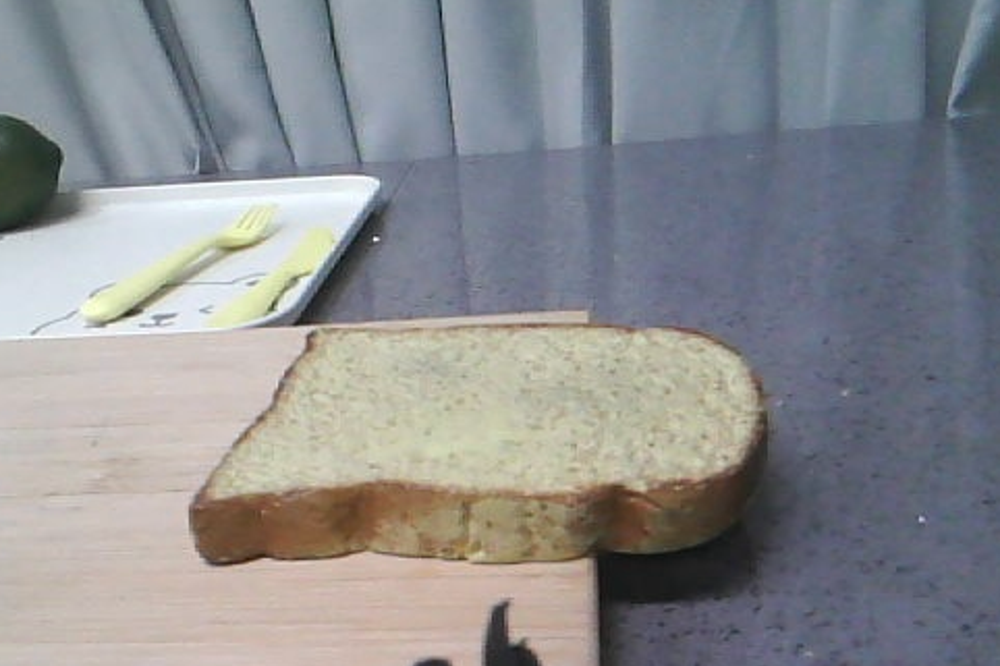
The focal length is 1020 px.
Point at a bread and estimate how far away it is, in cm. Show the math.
Pixel: (496, 438)
Edge pixels: (233, 444), (764, 444)
Apparent size = 764 - 233 = 531 px
Real size ≈ 13.8 cm
Depth = focal length × real size / apparent size = 1020 × 13.8 / 531 = 26.5 cm
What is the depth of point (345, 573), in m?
0.25
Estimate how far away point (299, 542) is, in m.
0.25
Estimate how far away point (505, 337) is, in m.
0.33
